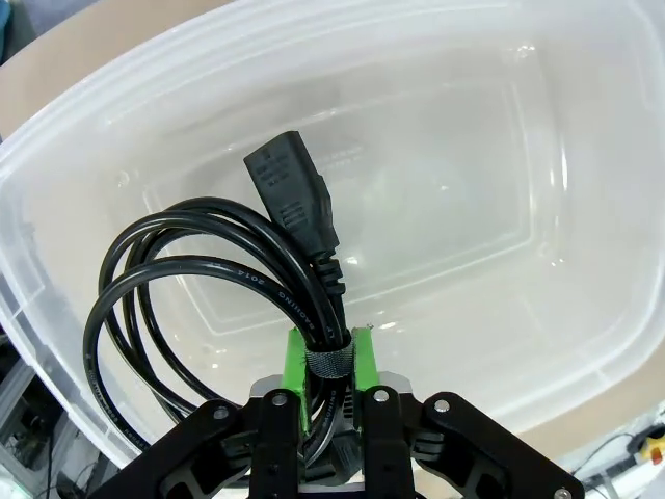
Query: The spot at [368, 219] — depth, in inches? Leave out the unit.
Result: 9.1
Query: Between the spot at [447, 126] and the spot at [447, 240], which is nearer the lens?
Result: spot at [447, 126]
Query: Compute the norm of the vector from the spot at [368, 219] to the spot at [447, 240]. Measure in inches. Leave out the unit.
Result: 2.2
